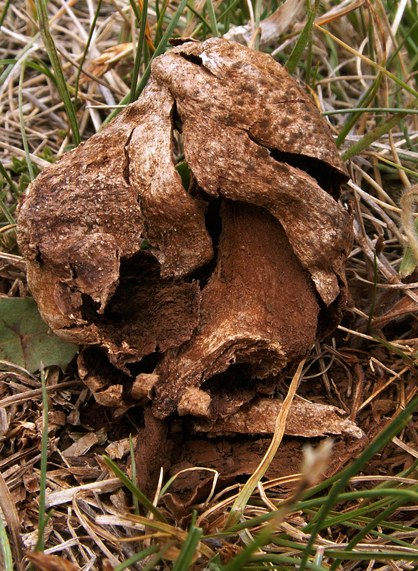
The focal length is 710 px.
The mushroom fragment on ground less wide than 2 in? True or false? False
